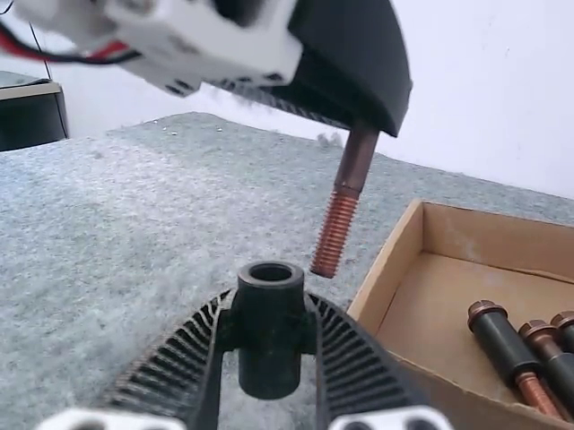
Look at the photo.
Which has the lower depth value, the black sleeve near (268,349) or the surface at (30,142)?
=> The black sleeve near (268,349)
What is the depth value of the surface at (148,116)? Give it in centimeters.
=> 83.1 cm
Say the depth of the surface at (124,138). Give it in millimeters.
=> 595 mm
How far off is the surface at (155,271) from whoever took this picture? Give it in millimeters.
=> 281 mm
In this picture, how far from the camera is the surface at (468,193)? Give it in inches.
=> 16.3 in
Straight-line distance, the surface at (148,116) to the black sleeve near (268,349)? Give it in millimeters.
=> 810 mm
